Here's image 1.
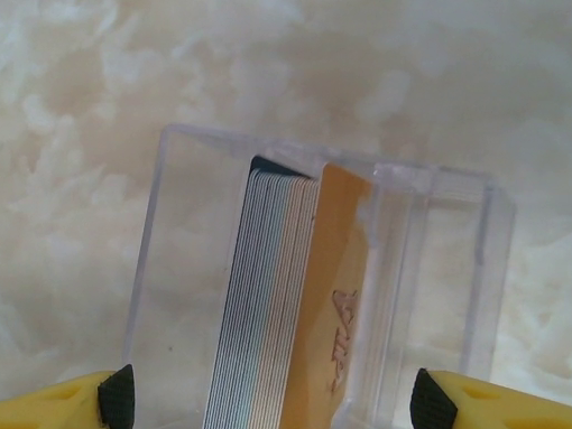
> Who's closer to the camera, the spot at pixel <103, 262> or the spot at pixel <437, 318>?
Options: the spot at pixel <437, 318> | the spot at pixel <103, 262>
the spot at pixel <437, 318>
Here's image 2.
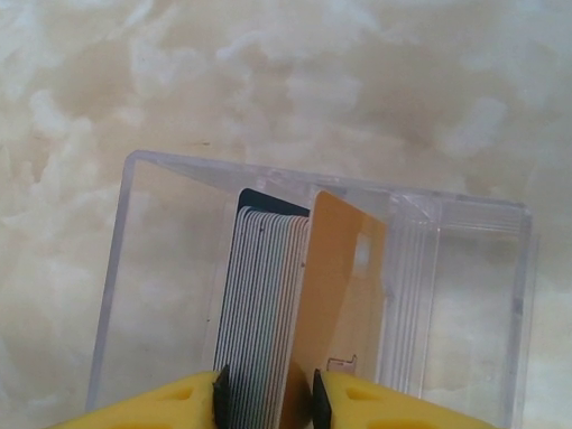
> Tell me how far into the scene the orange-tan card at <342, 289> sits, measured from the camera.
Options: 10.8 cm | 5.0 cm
10.8 cm
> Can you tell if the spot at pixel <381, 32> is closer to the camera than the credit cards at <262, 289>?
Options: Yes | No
No
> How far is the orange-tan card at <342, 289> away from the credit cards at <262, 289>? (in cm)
2.5 cm
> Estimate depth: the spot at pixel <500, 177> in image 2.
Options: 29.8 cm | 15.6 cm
15.6 cm
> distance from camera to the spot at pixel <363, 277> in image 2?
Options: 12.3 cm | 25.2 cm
12.3 cm
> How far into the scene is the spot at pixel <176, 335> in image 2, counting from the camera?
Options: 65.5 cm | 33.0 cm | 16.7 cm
16.7 cm
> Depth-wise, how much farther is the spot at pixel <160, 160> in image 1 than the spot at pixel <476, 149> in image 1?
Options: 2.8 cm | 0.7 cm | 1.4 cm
2.8 cm
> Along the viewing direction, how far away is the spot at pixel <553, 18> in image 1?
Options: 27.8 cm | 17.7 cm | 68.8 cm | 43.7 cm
17.7 cm
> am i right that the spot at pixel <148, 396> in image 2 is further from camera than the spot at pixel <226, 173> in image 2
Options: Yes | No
No
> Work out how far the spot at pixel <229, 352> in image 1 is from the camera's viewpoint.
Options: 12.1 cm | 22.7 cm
12.1 cm
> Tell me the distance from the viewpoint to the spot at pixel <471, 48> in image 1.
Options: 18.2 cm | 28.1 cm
18.2 cm
